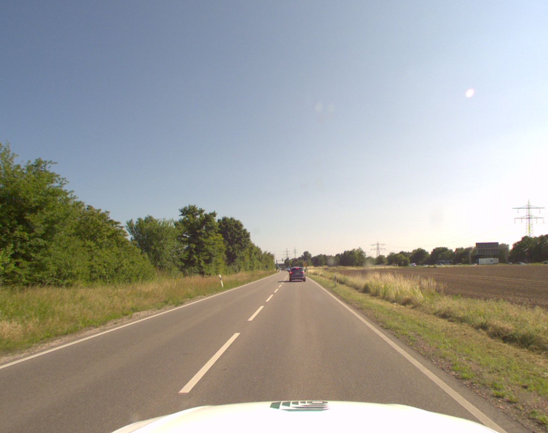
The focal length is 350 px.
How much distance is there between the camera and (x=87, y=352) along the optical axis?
21.3 feet

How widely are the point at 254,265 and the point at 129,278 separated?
186ft

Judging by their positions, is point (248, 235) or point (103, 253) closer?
point (103, 253)

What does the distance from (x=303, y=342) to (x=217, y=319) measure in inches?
165

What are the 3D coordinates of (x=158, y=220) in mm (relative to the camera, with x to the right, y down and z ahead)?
(-10375, 517, 32929)

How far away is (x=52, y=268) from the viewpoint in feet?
43.2

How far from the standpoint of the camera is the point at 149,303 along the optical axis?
14.6 metres

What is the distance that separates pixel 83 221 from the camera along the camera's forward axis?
17.2 metres

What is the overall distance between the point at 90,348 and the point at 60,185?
9347 millimetres

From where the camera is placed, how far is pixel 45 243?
13.2 m

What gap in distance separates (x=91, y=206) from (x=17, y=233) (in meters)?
6.16

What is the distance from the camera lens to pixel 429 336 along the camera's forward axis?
23.6 feet

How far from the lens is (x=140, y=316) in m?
11.7

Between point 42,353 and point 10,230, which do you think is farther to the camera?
point 10,230

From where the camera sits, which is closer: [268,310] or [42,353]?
[42,353]

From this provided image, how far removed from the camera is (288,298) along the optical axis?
669 inches

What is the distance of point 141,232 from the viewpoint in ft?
104

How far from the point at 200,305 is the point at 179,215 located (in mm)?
22908

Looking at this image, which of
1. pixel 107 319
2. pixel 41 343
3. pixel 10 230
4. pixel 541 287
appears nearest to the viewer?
pixel 41 343

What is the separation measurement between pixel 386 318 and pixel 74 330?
8267mm

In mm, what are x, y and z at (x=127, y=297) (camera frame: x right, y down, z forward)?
(-5485, 3043, 13406)

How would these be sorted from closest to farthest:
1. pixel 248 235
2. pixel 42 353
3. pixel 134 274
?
pixel 42 353 → pixel 134 274 → pixel 248 235

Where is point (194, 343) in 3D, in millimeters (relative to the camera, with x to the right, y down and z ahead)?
(-1598, 2538, 6978)
